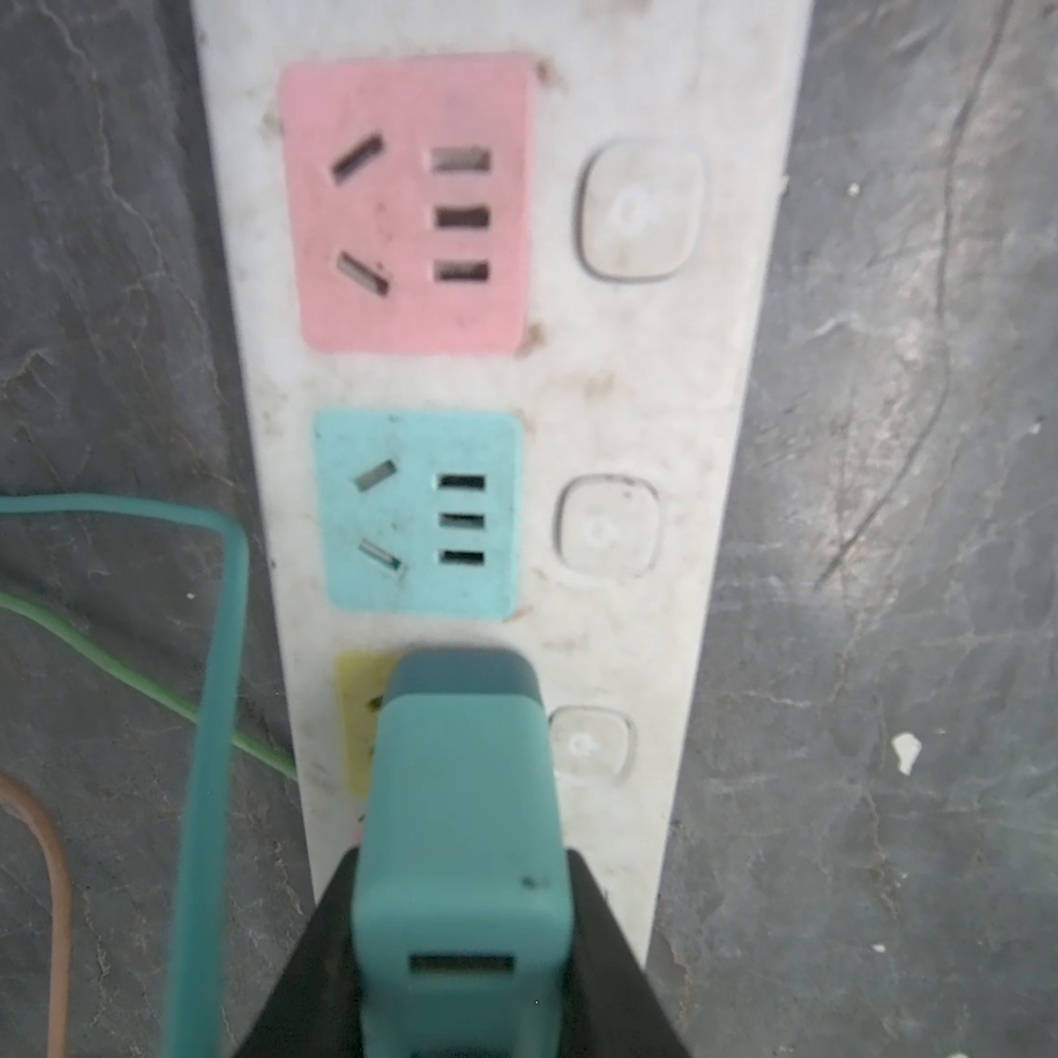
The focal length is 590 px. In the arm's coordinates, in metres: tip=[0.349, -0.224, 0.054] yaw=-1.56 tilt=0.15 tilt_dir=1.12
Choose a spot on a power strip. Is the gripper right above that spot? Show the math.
Power strip: pixel (677, 413)
Going straight down, the gripper lands at: (490, 669)
Offset right in the picture ≈ 0.030 m
Offset up in the picture ≈ 0.066 m
Picture right, in the arm's axes = (cos(yaw), sin(yaw)) = (cos(-1.56), sin(-1.56)) = (0.011, -1.000)
Picture up, in the arm's axes = (-sin(yaw), cos(yaw)) = (1.000, 0.011)
Move = offset right · picture right + offset up · picture up = 0.030 · (0.011, -1.000) + 0.066 · (1.000, 0.011) = (0.066, -0.029) m
Goal = tip + move = (0.349, -0.224) + (0.066, -0.029) = (0.415, -0.253) m
Length of the move = √(0.066² + (-0.029)²) = 0.072 m
Lined up (within 0.02 m)? 0.072 ≥ 0.02, so no
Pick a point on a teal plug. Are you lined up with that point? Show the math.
Teal plug: pixel (463, 786)
Going straight down, the gripper lands at: (490, 669)
Offset right in the picture ≈ 0.001 m
Offset up in the picture ≈ 0.025 m (measured in the arm's xy plane; from this camera angle, the point appears below the landing spot)
Picture right, in the arm's axes = (cos(yaw), sin(yaw)) = (cos(-1.56), sin(-1.56)) = (0.011, -1.000)
Picture up, in the arm's axes = (-sin(yaw), cos(yaw)) = (1.000, 0.011)
Move = offset right · picture right + offset up · picture up = 0.001 · (0.011, -1.000) + 0.025 · (1.000, 0.011) = (0.025, -0.001) m
Goal = tip + move = (0.349, -0.224) + (0.025, -0.001) = (0.374, -0.225) m
Length of the move = √(0.025² + (-0.001)²) = 0.025 m
Lined up (within 0.02 m)? 0.025 ≥ 0.02, so no
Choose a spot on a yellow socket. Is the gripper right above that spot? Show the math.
Yellow socket: pixel (355, 725)
Going straight down, the gripper lands at: (490, 669)
Offset right in the picture ≈ -0.024 m
Offset up in the picture ≈ 0.006 m (measured in the arm's xy plane; from this camera angle, the point appears below the landing spot)
Picture right, in the arm's axes = (cos(yaw), sin(yaw)) = (cos(-1.56), sin(-1.56)) = (0.011, -1.000)
Picture up, in the arm's axes = (-sin(yaw), cos(yaw)) = (1.000, 0.011)
Move = offset right · picture right + offset up · picture up = -0.024 · (0.011, -1.000) + 0.006 · (1.000, 0.011) = (0.006, 0.024) m
Goal = tip + move = (0.349, -0.224) + (0.006, 0.024) = (0.355, -0.200) m
Length of the move = √(0.006² + 0.024²) = 0.025 m
Lined up (within 0.02 m)? 0.025 ≥ 0.02, so no
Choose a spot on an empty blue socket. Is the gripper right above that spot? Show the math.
Empty blue socket: pixel (417, 514)
Going straight down, the gripper lands at: (490, 669)
Offset right in the picture ≈ -0.010 m
Offset up in the picture ≈ 0.049 m
Picture right, in the arm's axes = (cos(yaw), sin(yaw)) = (cos(-1.56), sin(-1.56)) = (0.011, -1.000)
Picture up, in the arm's axes = (-sin(yaw), cos(yaw)) = (1.000, 0.011)
Move = offset right · picture right + offset up · picture up = -0.010 · (0.011, -1.000) + 0.049 · (1.000, 0.011) = (0.049, 0.011) m
Goal = tip + move = (0.349, -0.224) + (0.049, 0.011) = (0.398, -0.213) m
Length of the move = √(0.049² + 0.011²) = 0.050 m
Lined up (within 0.02 m)? 0.050 ≥ 0.02, so no
